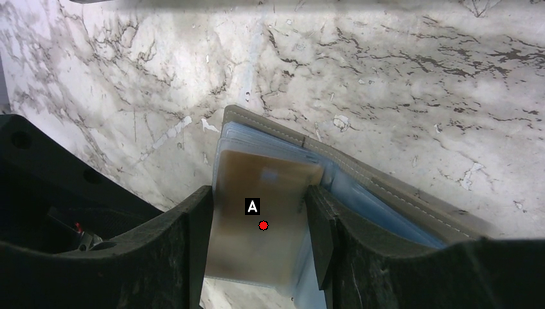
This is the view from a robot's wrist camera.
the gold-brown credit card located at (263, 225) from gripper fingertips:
0.02 metres.
